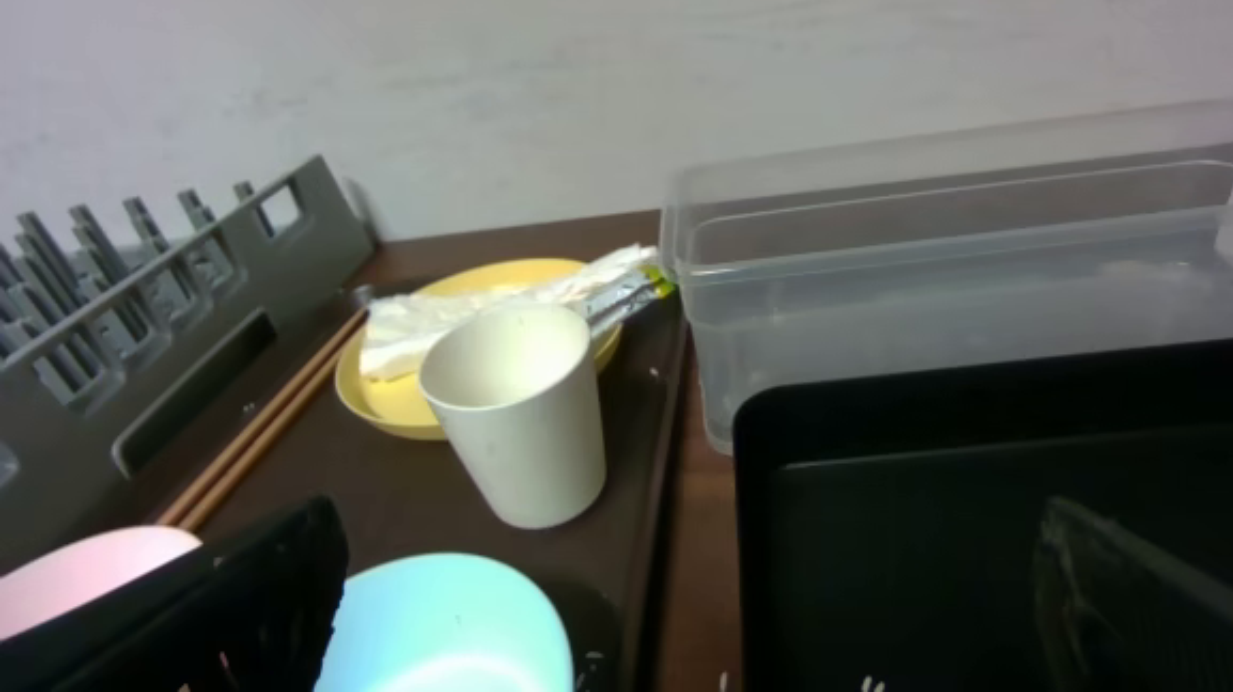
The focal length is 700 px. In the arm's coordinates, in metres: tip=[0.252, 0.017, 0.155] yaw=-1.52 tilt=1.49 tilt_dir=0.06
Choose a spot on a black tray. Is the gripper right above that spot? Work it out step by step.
Black tray: pixel (904, 468)
Where the gripper would land: below the image
Gap right in the image ≈ 0.073 m
Gap up in the image ≈ 0.175 m
Image right, in the arm's axes = (cos(yaw), sin(yaw)) = (cos(-1.52), sin(-1.52)) = (0.051, -0.999)
Image up, in the arm's axes = (-sin(yaw), cos(yaw)) = (0.999, 0.051)
Move = gap right × image right + gap up × image up = 0.073 × (0.051, -0.999) + 0.175 × (0.999, 0.051) = (0.179, -0.064) m
New position = tip + move = (0.252, 0.017) + (0.179, -0.064) = (0.431, -0.047) m
Distance to move = √(0.179² + (-0.064)²) = 0.190 m
Lined up (within 0.02 m)? 0.190 ≥ 0.02, so no
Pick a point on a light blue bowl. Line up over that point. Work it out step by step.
Light blue bowl: pixel (443, 624)
Where the gripper would land: below the image
Gap right in the image ≈ -0.114 m
Gap up in the image ≈ 0.098 m
Image right, in the arm's axes = (cos(yaw), sin(yaw)) = (cos(-1.52), sin(-1.52)) = (0.051, -0.999)
Image up, in the arm's axes = (-sin(yaw), cos(yaw)) = (0.999, 0.051)
Move = gap right × image right + gap up × image up = -0.114 × (0.051, -0.999) + 0.098 × (0.999, 0.051) = (0.092, 0.119) m
New position = tip + move = (0.252, 0.017) + (0.092, 0.119) = (0.344, 0.136) m
Distance to move = √(0.092² + 0.119²) = 0.150 m
Lined up before the move (within 0.02 m)? 0.150 ≥ 0.02, so no
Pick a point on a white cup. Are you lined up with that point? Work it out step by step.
White cup: pixel (505, 372)
Where the gripper would land: below the image
Gap right in the image ≈ -0.104 m
Gap up in the image ≈ 0.207 m
Image right, in the arm's axes = (cos(yaw), sin(yaw)) = (cos(-1.52), sin(-1.52)) = (0.051, -0.999)
Image up, in the arm's axes = (-sin(yaw), cos(yaw)) = (0.999, 0.051)
Move = gap right × image right + gap up × image up = -0.104 × (0.051, -0.999) + 0.207 × (0.999, 0.051) = (0.201, 0.114) m
New position = tip + move = (0.252, 0.017) + (0.201, 0.114) = (0.453, 0.131) m
Distance to move = √(0.201² + 0.114²) = 0.231 m
Lined up (within 0.02 m)? 0.231 ≥ 0.02, so no
